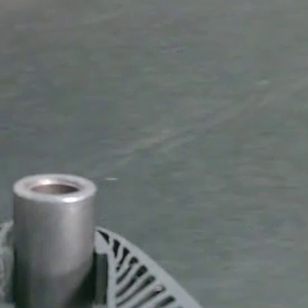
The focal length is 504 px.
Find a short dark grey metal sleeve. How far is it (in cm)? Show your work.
Location: (51, 212)
Edges: (14, 259), (94, 259)
Apparent size = 94 - 14 = 80 px
Real size ≈ 1.9 cm
Distance from the camera = focal length × real size / apparent size = 504 × 1.9 / 80 = 12.0 cm
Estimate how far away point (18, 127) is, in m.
0.305
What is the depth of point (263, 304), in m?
0.234
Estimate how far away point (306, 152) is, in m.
0.296
